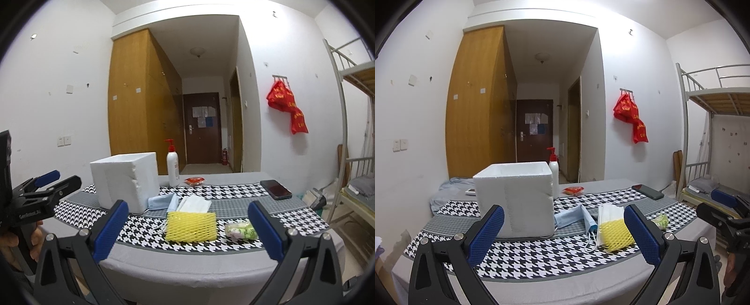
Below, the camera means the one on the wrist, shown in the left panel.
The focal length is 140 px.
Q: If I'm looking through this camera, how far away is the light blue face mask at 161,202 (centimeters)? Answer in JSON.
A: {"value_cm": 42.0}
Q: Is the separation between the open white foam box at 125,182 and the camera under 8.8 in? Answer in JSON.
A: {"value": false}
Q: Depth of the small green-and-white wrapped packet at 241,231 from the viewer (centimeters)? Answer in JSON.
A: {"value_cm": 24.8}
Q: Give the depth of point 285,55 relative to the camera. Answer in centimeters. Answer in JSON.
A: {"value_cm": 107.2}
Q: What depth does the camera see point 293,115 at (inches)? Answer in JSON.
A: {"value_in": 46.0}
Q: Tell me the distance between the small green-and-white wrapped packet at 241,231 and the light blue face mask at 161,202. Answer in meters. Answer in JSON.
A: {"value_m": 0.254}
